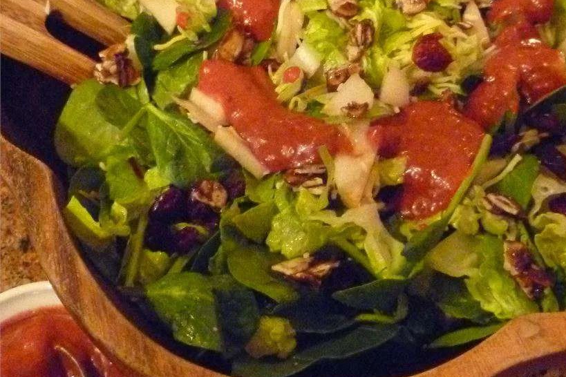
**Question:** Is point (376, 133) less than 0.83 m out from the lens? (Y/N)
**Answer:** Y

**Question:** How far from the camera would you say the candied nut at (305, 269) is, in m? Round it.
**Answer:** 0.37 m

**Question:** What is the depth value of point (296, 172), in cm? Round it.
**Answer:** 38 cm

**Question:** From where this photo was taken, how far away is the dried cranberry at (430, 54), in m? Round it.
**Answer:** 0.41 m

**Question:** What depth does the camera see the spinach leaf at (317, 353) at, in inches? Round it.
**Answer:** 14 in

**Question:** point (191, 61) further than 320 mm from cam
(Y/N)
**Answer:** Y

